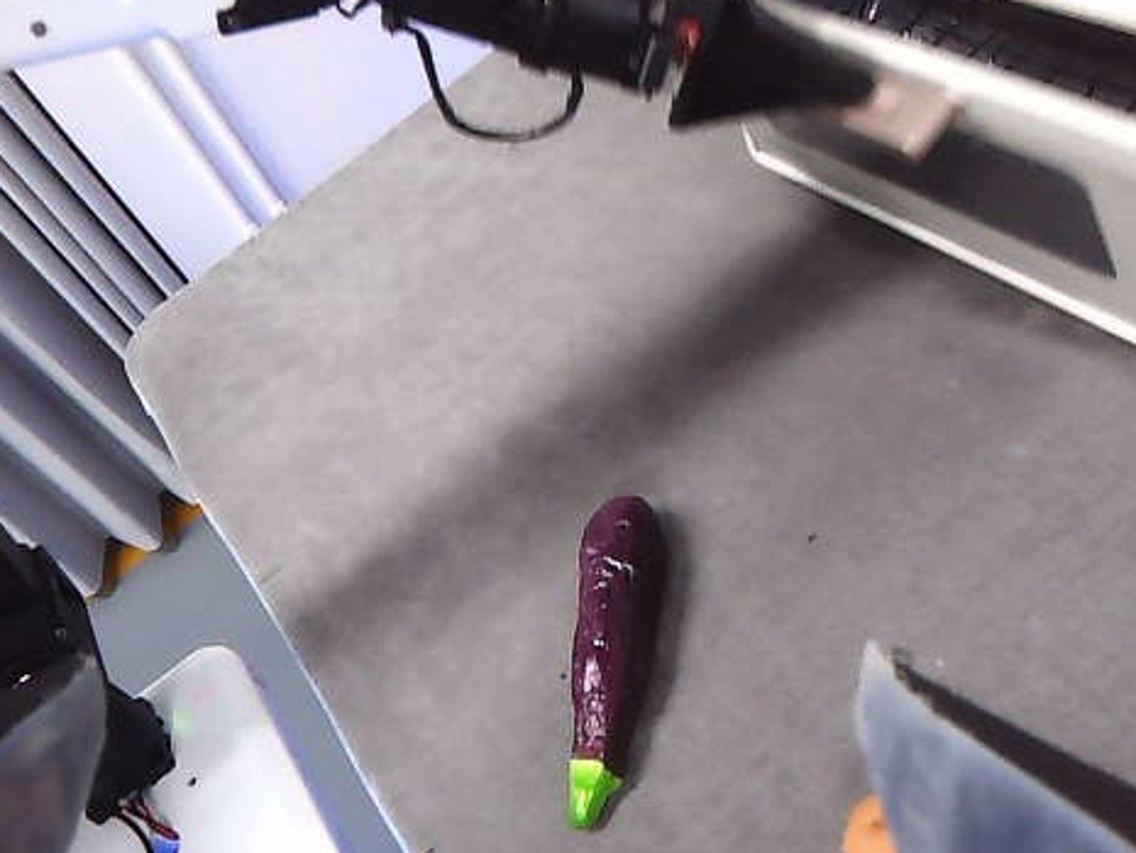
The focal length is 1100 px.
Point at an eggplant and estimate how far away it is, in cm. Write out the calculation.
Pixel: (614, 622)
Edge pixels: (601, 819), (628, 497)
Size in pixels = sqrt((628 - 601)**2 + (819 - 497)**2) = 323 px
Real size ~ 15.9 cm
Depth = focal length * real size / size in pixels = 1100 * 15.9 / 323 = 54.1 cm
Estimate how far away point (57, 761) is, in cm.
11.0
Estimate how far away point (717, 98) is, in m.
0.46
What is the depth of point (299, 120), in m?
1.54
